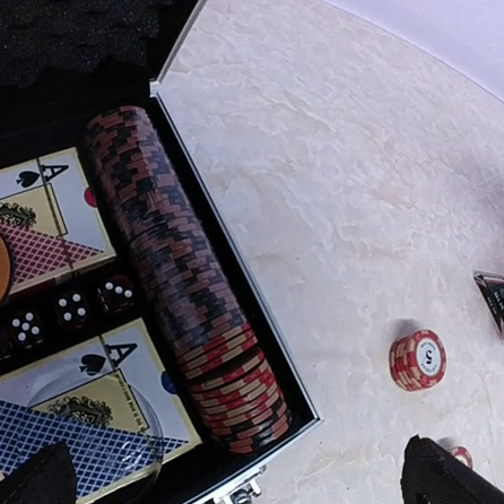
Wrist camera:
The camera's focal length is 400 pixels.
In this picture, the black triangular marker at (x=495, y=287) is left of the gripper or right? right
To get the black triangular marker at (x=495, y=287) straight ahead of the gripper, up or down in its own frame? down
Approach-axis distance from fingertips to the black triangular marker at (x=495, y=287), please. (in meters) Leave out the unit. 0.223
